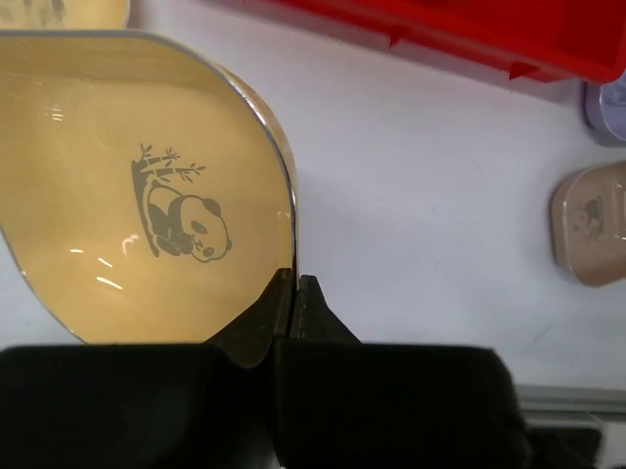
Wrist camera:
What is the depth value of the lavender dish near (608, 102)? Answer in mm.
459 millimetres

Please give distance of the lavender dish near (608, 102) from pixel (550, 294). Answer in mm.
243 millimetres

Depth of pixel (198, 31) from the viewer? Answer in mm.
336 millimetres

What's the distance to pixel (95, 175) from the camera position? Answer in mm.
189 millimetres

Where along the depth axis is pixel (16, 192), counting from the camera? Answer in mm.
175 millimetres

